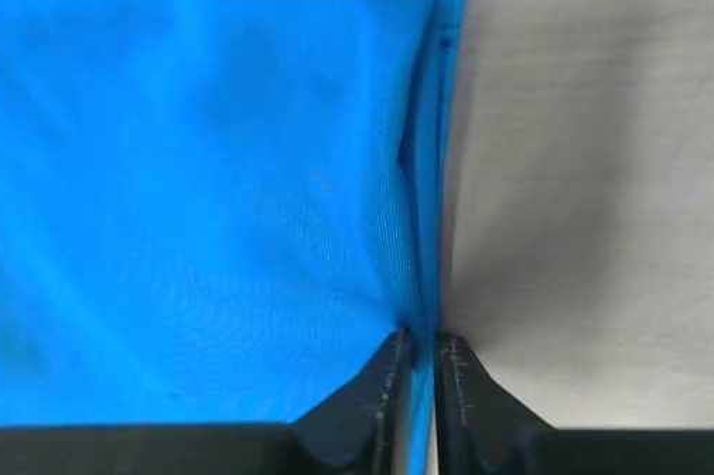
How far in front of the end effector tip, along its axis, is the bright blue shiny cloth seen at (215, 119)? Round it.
The bright blue shiny cloth seen at (215, 119) is 4 centimetres ahead.
